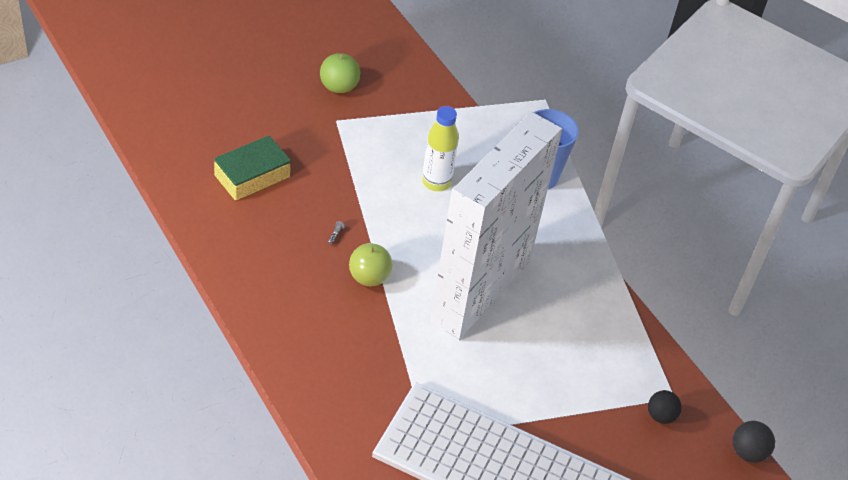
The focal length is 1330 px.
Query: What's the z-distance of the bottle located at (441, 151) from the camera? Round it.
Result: 2.0 m
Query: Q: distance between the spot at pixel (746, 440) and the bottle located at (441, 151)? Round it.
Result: 0.6 m
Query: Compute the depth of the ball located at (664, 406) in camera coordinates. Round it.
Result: 1.8 m
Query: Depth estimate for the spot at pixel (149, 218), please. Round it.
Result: 3.1 m
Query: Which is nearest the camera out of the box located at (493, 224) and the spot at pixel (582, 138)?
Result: the box located at (493, 224)
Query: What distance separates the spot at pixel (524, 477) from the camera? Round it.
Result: 1.7 m
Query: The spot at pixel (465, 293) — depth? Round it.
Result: 1.8 m
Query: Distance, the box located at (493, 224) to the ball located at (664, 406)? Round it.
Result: 0.3 m
